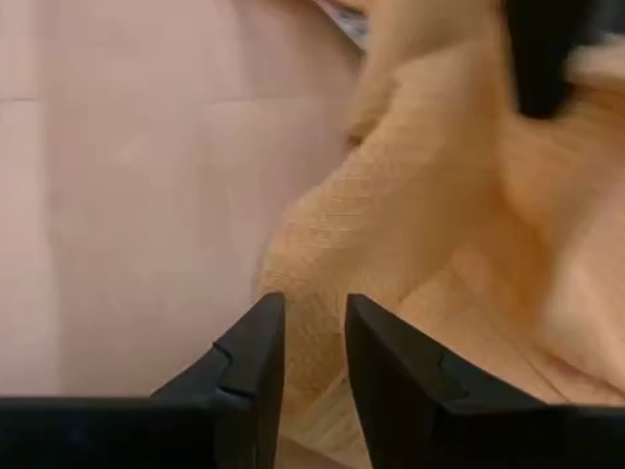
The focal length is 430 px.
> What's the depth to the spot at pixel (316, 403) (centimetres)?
~10.7 cm
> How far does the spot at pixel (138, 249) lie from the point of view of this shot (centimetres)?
~11.0 cm
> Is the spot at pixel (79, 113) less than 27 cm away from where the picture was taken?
Yes
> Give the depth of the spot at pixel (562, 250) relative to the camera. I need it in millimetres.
~123 mm
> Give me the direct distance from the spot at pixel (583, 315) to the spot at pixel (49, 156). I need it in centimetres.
~15.1 cm
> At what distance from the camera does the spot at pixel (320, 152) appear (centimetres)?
~13.7 cm
